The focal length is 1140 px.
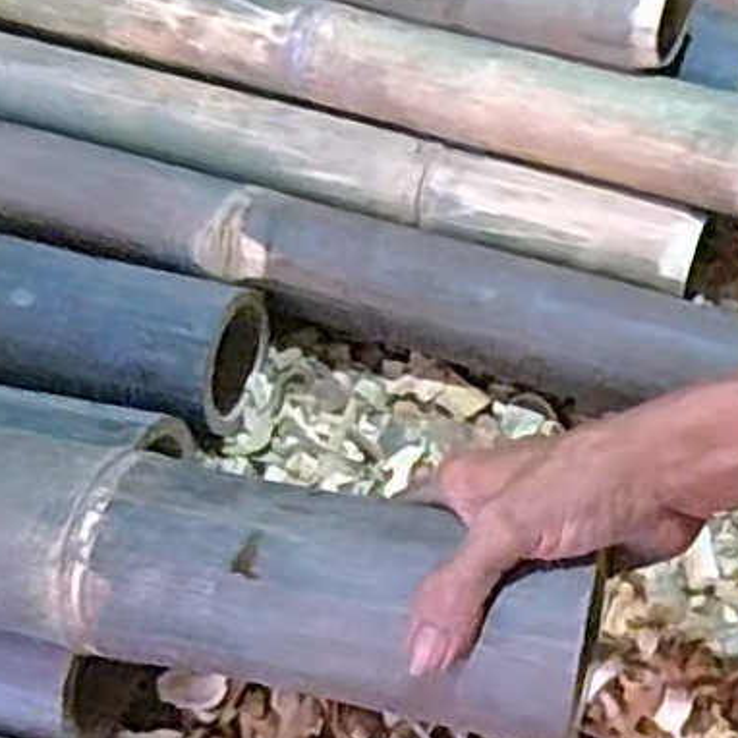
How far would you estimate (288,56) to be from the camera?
60.7cm

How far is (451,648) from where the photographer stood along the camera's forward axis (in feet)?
1.241

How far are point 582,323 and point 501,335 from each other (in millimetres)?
38

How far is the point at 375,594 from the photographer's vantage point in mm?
398

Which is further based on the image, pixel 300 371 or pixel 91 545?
pixel 300 371

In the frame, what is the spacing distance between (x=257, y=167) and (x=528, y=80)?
151mm

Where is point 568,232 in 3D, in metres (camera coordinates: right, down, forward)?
(0.098, -0.067, 0.552)

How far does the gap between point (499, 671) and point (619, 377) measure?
17.8 centimetres

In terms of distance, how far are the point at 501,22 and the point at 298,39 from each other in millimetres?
112

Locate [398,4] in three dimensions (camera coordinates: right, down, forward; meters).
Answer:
(0.016, -0.193, 0.596)

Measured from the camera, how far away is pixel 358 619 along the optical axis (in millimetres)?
398

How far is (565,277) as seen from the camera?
1.761 feet

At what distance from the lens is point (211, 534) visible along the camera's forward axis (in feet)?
1.359

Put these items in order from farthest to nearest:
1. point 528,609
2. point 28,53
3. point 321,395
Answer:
point 28,53 → point 321,395 → point 528,609

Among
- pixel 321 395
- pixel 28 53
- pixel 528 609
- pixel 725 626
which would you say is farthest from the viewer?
pixel 28 53

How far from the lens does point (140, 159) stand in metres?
0.609

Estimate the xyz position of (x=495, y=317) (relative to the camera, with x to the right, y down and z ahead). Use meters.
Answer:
(0.059, -0.024, 0.530)

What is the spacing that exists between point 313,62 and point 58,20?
0.174 m

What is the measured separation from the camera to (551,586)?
0.389 m

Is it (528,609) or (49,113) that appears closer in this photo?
(528,609)

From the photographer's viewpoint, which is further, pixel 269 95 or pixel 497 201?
pixel 269 95

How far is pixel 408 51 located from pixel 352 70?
31mm

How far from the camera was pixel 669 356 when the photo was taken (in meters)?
0.507
